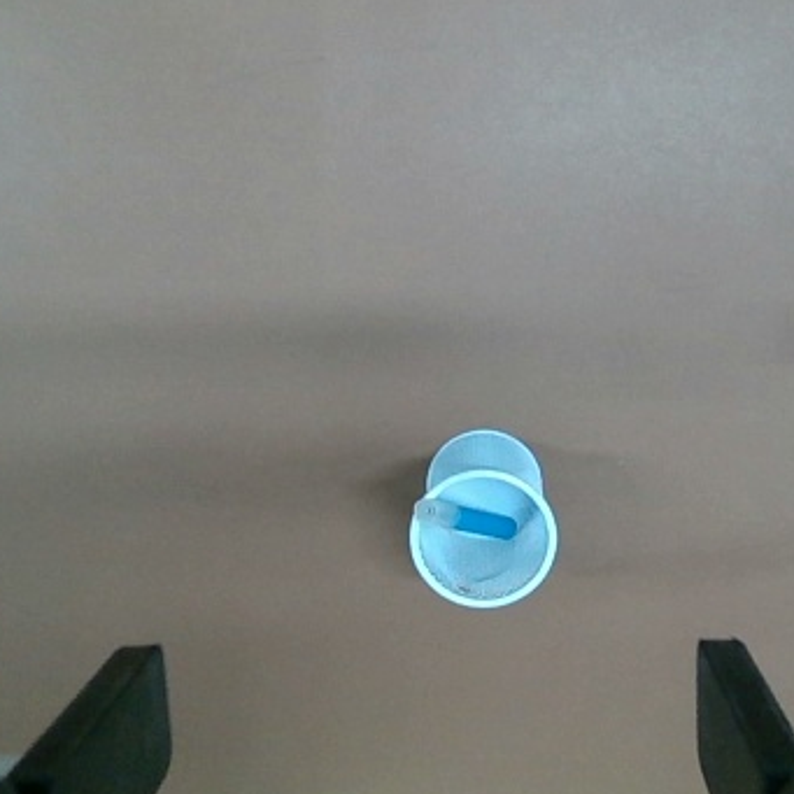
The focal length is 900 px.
The forward distance from the fingertips along the gripper's axis to the blue marker @ 480,522 is 41.7 cm.
